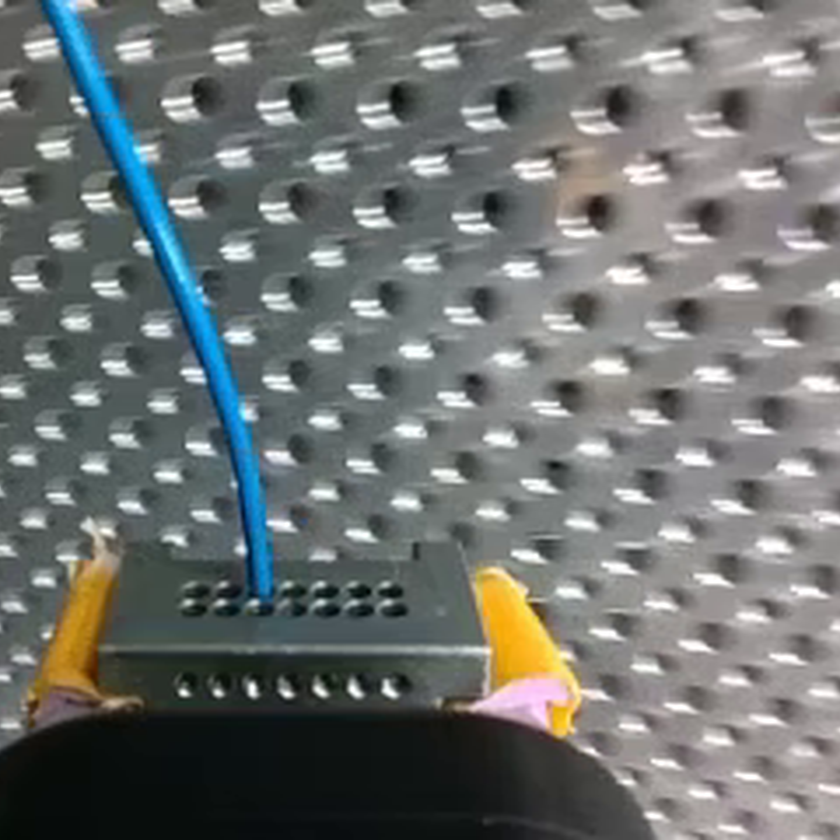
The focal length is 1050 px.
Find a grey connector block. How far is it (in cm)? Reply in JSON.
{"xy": [362, 638], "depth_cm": 10.7}
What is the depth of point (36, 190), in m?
0.234
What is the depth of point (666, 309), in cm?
21.1
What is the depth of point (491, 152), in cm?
20.4
